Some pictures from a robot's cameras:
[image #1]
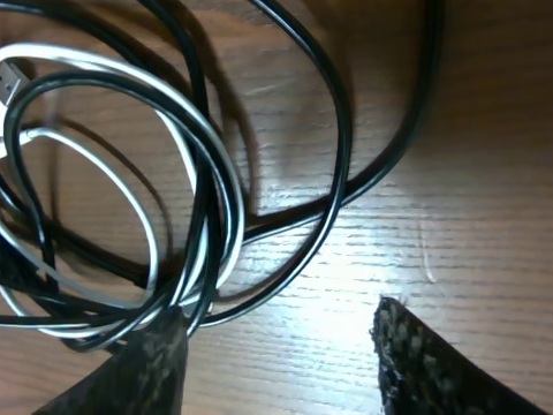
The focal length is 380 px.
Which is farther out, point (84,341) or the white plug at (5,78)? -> Point (84,341).
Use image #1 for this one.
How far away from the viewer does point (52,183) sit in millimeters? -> Around 157 mm.
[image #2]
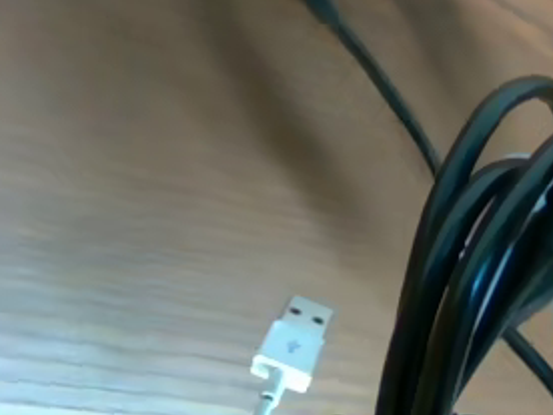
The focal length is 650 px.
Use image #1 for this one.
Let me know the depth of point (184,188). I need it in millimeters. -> Around 142 mm.
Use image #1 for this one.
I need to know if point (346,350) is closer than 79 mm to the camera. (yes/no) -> No.
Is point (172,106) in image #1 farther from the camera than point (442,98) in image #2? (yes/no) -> No.
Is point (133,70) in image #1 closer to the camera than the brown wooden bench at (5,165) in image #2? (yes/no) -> Yes.
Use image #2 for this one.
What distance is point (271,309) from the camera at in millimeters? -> Around 243 mm.
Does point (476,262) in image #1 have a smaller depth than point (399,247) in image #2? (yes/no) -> Yes.
